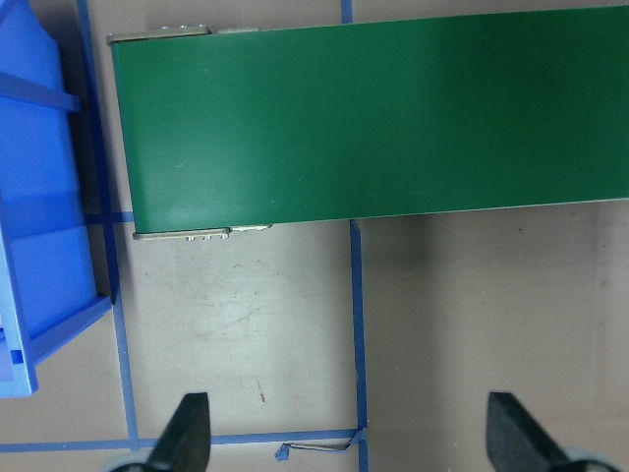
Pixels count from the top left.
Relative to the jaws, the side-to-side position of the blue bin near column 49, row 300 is 23 cm to the left.
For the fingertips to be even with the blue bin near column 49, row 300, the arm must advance 20 cm.
